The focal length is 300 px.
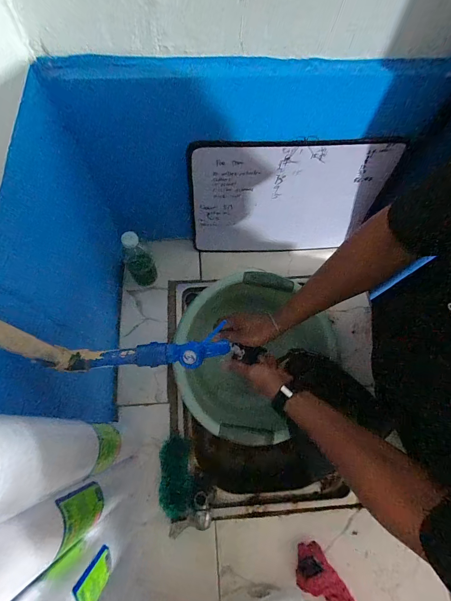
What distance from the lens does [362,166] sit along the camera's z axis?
557 millimetres

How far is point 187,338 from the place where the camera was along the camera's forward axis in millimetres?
672

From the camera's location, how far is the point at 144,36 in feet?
1.217

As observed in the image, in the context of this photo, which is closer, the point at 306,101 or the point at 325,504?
the point at 306,101

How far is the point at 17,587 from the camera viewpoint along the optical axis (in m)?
0.214

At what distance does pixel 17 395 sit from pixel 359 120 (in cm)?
72.3

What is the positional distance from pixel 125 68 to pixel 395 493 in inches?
25.52

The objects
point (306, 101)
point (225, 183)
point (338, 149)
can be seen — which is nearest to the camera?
point (306, 101)

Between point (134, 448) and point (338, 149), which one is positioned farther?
point (134, 448)

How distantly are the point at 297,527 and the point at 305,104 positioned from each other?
0.726m

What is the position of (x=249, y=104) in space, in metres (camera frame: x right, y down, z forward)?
(0.036, -0.302, 0.461)

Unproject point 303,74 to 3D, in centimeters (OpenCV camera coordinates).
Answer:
(10.7, -31.1, 41.2)

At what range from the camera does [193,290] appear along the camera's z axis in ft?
2.394

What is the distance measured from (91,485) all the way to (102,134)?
51.0cm

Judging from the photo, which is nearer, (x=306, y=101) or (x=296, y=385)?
(x=306, y=101)

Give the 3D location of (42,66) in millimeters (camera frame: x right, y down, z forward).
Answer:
(-239, -306, 386)

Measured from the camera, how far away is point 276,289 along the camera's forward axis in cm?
66.2

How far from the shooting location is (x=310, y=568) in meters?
0.521

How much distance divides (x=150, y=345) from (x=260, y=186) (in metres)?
0.380

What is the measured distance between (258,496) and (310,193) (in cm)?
60.0

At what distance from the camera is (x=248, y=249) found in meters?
0.753

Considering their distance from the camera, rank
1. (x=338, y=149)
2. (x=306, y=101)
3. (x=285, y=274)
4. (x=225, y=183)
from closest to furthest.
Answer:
(x=306, y=101) → (x=338, y=149) → (x=225, y=183) → (x=285, y=274)

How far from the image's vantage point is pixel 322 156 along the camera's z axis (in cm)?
52.7
